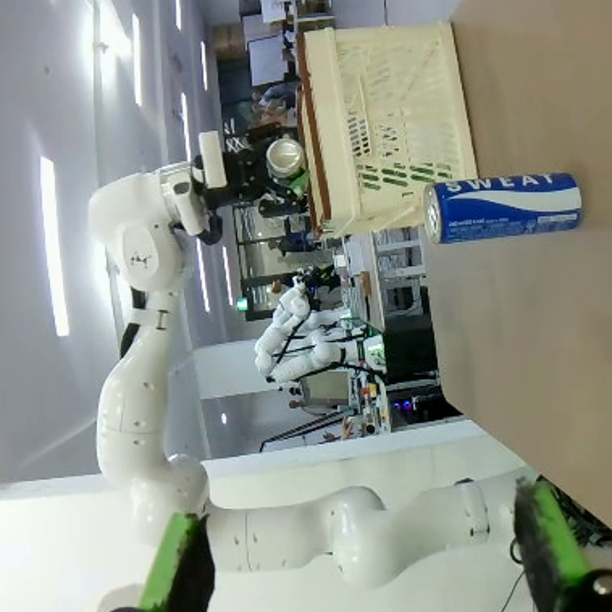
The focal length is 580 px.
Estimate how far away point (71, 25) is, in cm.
325.9
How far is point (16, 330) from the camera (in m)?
2.50
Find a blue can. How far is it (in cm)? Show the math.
Position in the image: (506, 209)
Edge pixels: (500, 178), (506, 236)
Span in the image = √((506 − 500)² + (236 − 178)²) = 58 px
True span ≈ 4.9 cm
Depth = focal length × true span / span in the image = 580 × 4.9 / 58 = 49.0 cm
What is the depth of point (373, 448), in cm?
187.3
